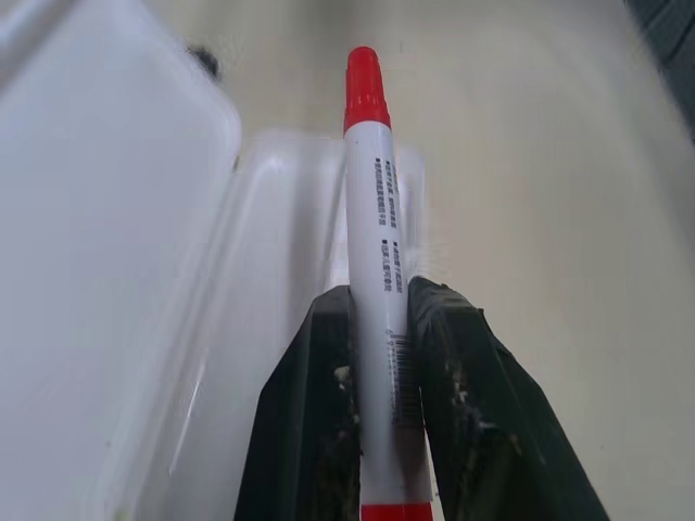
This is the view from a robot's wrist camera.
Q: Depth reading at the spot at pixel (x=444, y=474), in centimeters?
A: 6.9 cm
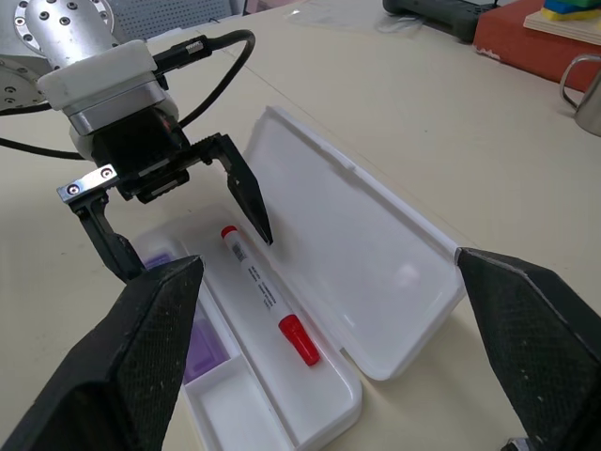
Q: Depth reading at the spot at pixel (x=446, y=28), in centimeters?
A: 59.2 cm
